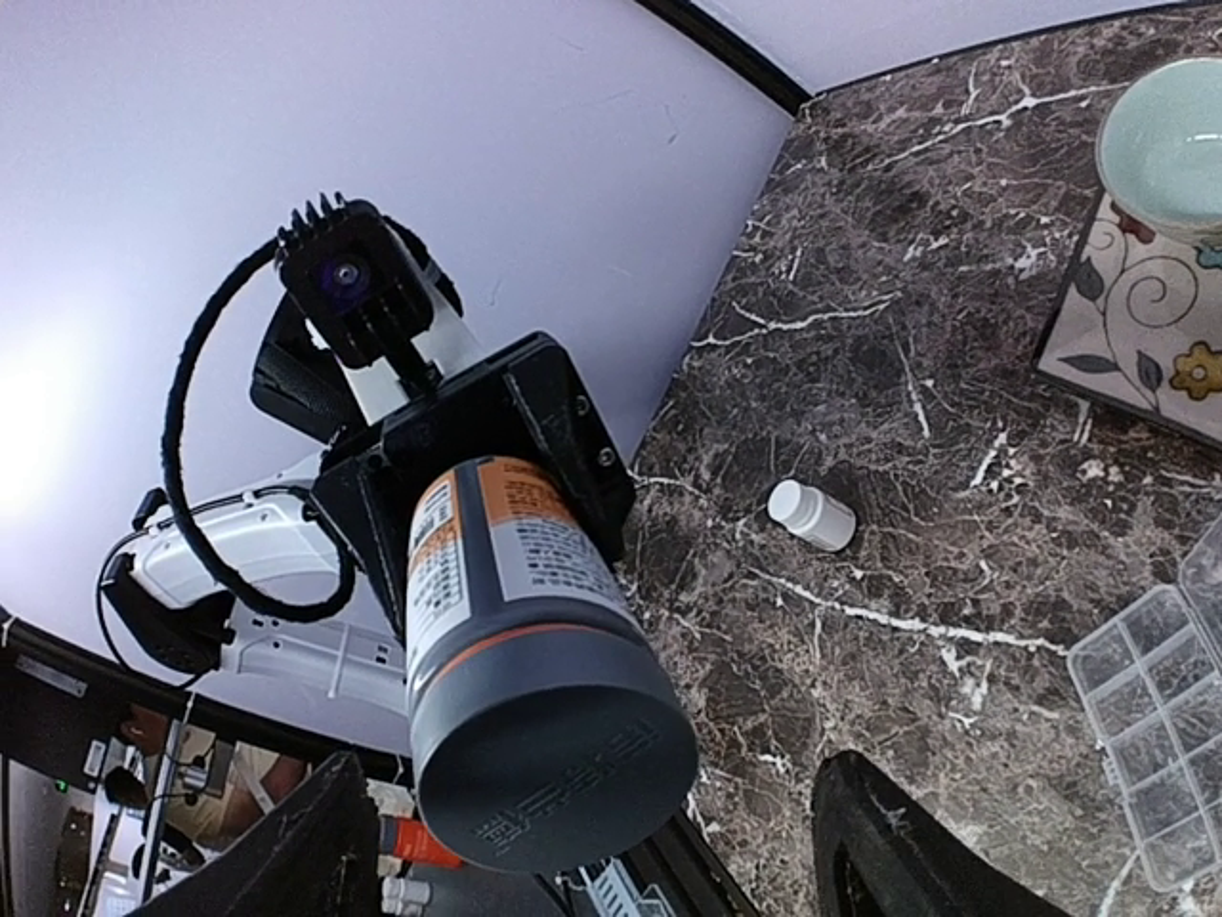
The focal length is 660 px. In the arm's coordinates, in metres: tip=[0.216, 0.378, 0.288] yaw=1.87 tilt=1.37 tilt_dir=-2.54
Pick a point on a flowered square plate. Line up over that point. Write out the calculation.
Flowered square plate: at (1131, 342)
Spot straight below the gripper: (1094, 814)
Gap right in the image ≈ 0.128 m
Gap up in the image ≈ 0.205 m
Image right, in the arm's axes = (cos(yaw), sin(yaw)) = (cos(1.87), sin(1.87)) = (-0.295, 0.956)
Image up, in the arm's axes = (-sin(yaw), cos(yaw)) = (-0.956, -0.295)
Move = gap right × image right + gap up × image up = 0.128 × (-0.295, 0.956) + 0.205 × (-0.956, -0.295) = (-0.234, 0.062) m
New position = tip + move = (0.216, 0.378) + (-0.234, 0.062) = (-0.018, 0.440) m
Length of the move = √((-0.234)² + 0.062²) = 0.242 m
Already lined up (within 0.02 m)? 0.242 ≥ 0.02, so no
